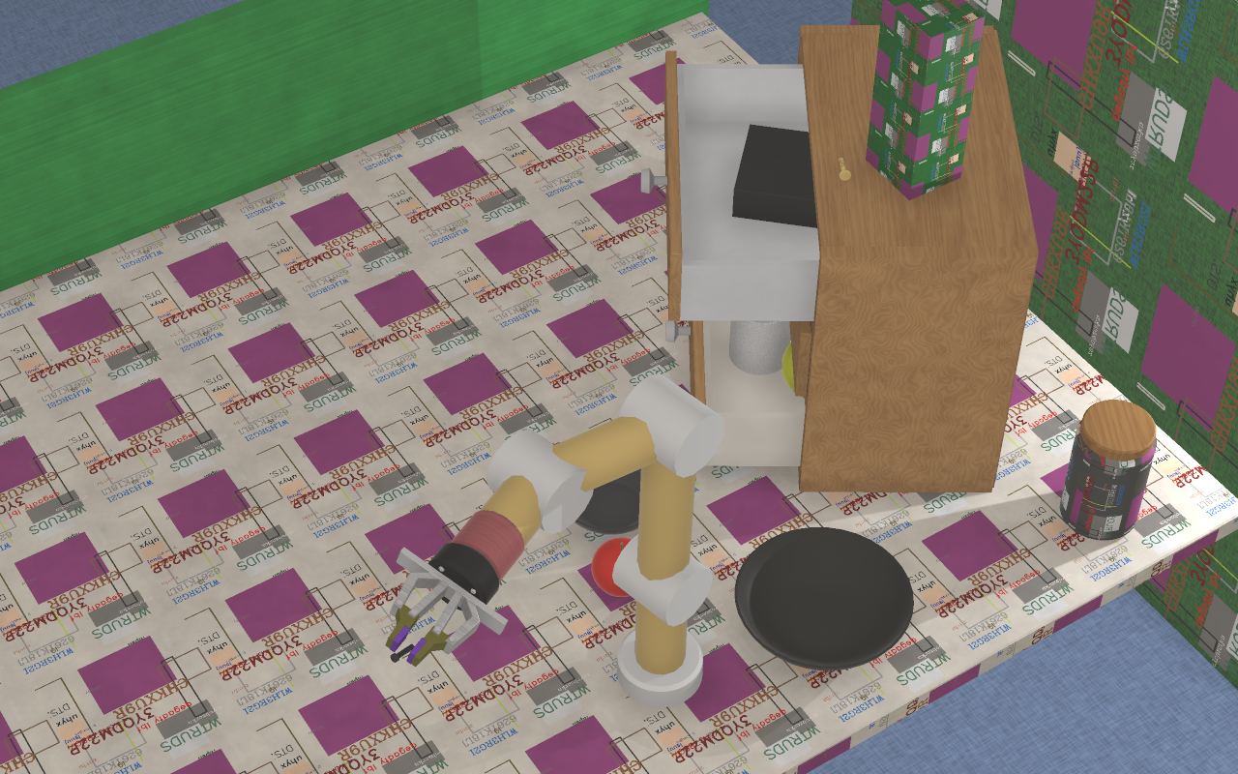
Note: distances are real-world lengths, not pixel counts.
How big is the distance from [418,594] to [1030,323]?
2.686 ft

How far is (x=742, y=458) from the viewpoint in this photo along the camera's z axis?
98.18 inches

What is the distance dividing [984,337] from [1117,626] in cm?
105.5

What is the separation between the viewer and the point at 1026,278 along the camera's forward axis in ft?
7.411

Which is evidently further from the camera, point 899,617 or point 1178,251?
point 1178,251

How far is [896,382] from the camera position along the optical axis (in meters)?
2.370

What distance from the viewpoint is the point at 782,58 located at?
413.6 centimetres

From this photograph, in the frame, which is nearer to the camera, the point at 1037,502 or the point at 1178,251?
the point at 1037,502

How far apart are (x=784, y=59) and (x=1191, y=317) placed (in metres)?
1.398

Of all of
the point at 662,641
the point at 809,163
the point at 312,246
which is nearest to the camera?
the point at 662,641

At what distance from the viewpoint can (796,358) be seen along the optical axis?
2.400 metres

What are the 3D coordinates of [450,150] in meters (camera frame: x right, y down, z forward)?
(-0.218, -0.306, 2.897)

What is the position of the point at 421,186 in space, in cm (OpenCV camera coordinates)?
(-25.1, -25.5, 284.8)

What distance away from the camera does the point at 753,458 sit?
98.18 inches

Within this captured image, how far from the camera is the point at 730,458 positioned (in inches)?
98.18

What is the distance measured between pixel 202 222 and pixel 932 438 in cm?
97.2

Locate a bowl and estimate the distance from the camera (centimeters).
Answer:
[824, 598], 239.0 centimeters

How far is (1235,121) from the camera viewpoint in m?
2.682
